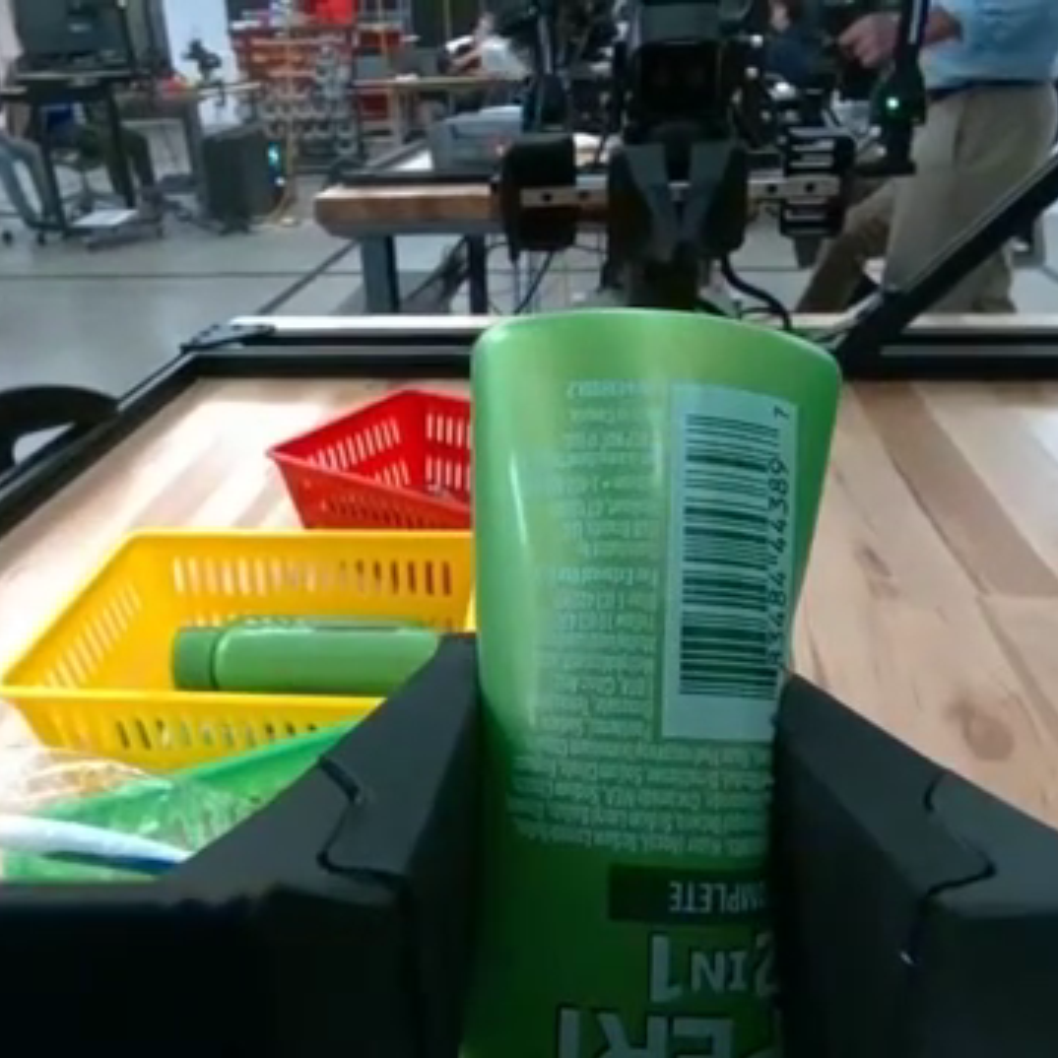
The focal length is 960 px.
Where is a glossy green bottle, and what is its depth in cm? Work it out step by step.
Location: (630, 681)
Edge pixels: (479, 685), (780, 690)
Apparent span = √((780 − 479)² + (690 − 685)²) = 301 px
Physical span ≈ 2.7 cm
Depth = focal length × physical span ÷ apparent span = 960 × 2.7 ÷ 301 = 8.6 cm
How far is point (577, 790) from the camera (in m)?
0.082
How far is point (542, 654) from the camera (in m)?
0.085
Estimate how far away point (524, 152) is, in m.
0.530
